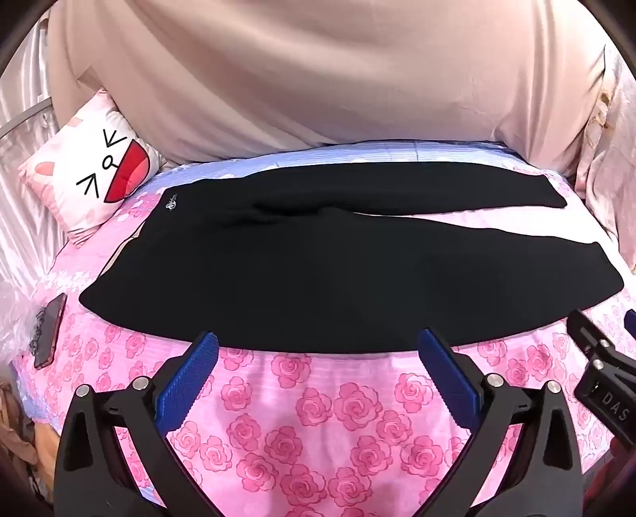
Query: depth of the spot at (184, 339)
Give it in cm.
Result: It's roughly 21.8cm from the lens.
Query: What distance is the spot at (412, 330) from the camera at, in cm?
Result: It's 20.3cm away.
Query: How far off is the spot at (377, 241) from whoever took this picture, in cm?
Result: I'd say 28.5cm.
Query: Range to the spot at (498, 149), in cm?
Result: It's about 48.1cm away.
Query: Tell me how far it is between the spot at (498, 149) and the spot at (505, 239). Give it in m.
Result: Around 0.414m, point to point.
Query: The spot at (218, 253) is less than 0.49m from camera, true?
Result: Yes.
